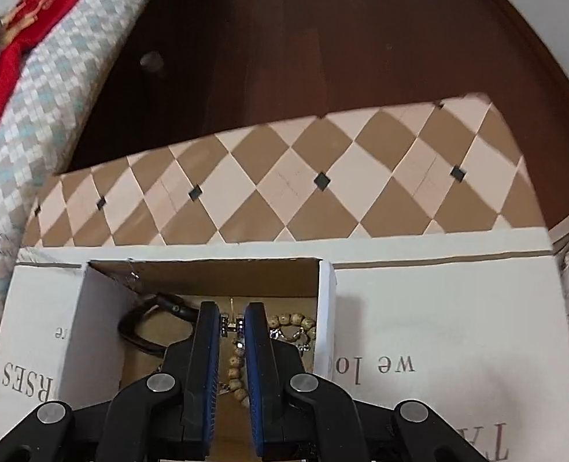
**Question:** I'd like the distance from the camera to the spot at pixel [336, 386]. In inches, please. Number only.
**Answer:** 3.2

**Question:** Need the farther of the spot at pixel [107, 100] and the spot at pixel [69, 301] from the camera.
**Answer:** spot at pixel [107, 100]

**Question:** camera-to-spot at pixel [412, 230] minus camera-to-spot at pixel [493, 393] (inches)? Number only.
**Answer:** 2.7

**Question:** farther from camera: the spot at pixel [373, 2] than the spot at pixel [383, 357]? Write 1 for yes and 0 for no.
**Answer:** 1

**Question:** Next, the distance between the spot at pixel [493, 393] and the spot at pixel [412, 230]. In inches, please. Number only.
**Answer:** 5.6

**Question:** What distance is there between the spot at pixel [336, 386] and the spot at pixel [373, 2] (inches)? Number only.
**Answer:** 56.3

